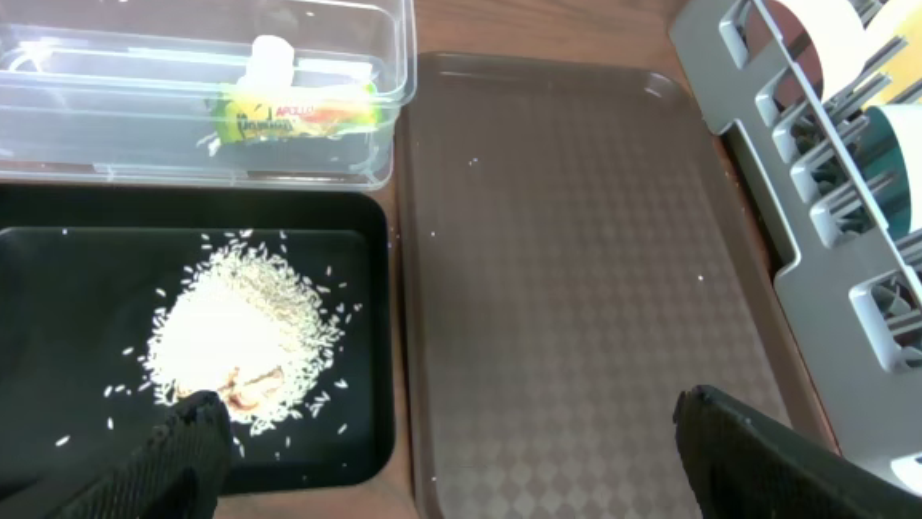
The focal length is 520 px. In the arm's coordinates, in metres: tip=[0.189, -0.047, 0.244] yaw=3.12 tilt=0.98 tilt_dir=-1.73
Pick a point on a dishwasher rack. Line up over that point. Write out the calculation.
Dishwasher rack: at (866, 286)
Spot straight below the gripper: (360, 488)
Offset right in the image ~ 0.345 m
Offset up in the image ~ 0.134 m
Image right, in the arm's axes = (cos(yaw), sin(yaw)) = (cos(3.12), sin(3.12)) = (-1.000, 0.022)
Image up, in the arm's axes = (-sin(yaw), cos(yaw)) = (-0.022, -1.000)
Move = offset right * image right + offset up * image up = 0.345 * (-1.000, 0.022) + 0.134 * (-0.022, -1.000) = (-0.348, -0.126) m
New position = tip + move = (0.189, -0.047) + (-0.348, -0.126) = (-0.159, -0.173) m
Length of the move = sqrt((-0.348)**2 + (-0.126)**2) = 0.370 m
Lined up before the move (within 0.02 m)? 0.370 >= 0.02, so no
